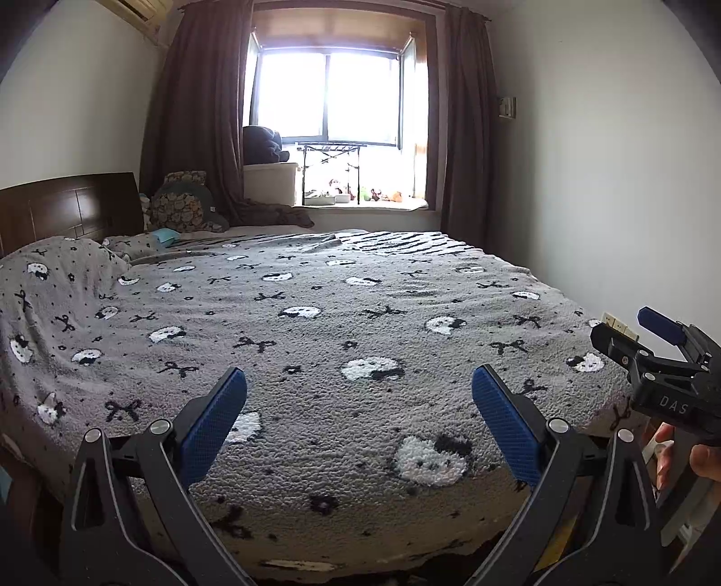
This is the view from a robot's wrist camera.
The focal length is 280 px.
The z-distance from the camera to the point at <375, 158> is 240.7 centimeters.
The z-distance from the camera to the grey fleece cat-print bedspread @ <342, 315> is 59.2 centimeters.
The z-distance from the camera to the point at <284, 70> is 196.3 centimeters.
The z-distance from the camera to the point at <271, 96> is 203.8 centimeters.
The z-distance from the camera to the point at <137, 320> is 51.8 centimeters.
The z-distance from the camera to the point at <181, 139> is 137.2 centimeters.
